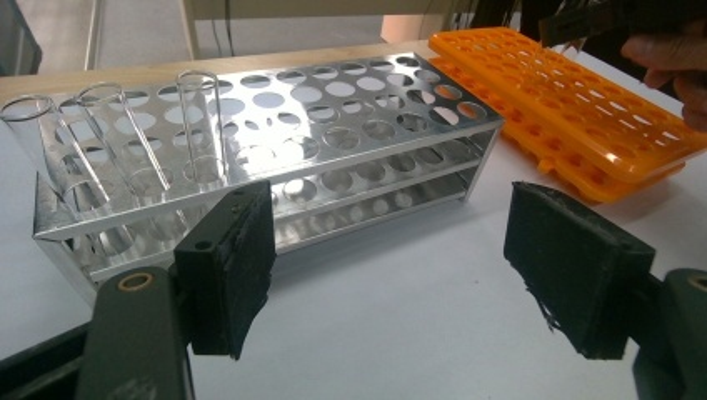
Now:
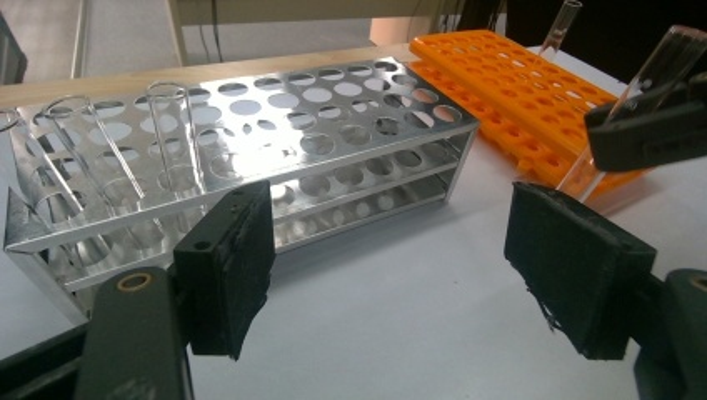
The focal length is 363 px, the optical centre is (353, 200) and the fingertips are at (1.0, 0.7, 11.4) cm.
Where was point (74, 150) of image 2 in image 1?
[103, 139]
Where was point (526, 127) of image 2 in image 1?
[548, 126]
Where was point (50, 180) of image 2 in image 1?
[77, 169]
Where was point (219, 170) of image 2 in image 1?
[243, 163]
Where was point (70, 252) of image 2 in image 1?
[95, 242]
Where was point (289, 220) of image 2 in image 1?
[307, 216]
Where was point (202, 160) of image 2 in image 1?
[227, 152]
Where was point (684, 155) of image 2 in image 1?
out of view
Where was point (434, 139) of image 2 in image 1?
[456, 136]
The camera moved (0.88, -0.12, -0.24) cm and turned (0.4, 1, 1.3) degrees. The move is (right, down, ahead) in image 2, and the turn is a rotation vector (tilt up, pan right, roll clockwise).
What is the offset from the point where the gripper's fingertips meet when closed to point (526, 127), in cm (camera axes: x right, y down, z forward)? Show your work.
In image 1: (548, 126)
Lens distortion: small, but the parallax is too slight for a reliable depth
Estimated depth: about 29.9 cm
Right of the camera = (x - centre x) * depth / focal length = (526 - 353) * 29.9 / 363 = 14.2 cm
Down from the camera = (y - centre y) * depth / focal length = (127 - 200) * 29.9 / 363 = -6.0 cm
From the fingertips = (right, down, depth) - fingertips = (14.2, -6.0, 29.9) - (1.0, 0.7, 11.4) = (13.2, -6.7, 18.5) cm
Between the fingers? no
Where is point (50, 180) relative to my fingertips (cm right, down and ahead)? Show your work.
In image 1: (77, 169)
Lens distortion: small
Without the rotation = (77, 169) rotated by (-0.4, -1, -1.3) degrees = (66, 178)
Disparity in x = 66 - 50 = 16 px
Pixels from centre = 66 - 353 = -287 px
Depth = (focal length * move right - pixels from centre * move ahead) / disparity = (363 * 0.88 - (-287) * (-0.24)) / 16 = (319.44 - 68.88) / 16 = 250.56 / 16 = 15.7 cm
Right of the camera = (x - centre x) * depth / focal length = (50 - 353) * 15.7 / 363 = -13.1 cm
Down from the camera = (y - centre y) * depth / focal length = (180 - 200) * 15.7 / 363 = -0.9 cm
From the fingertips = (right, down, depth) - fingertips = (-13.1, -0.9, 15.7) - (1.0, 0.7, 11.4) = (-14.1, -1.6, 4.3) cm
Between the fingers? no
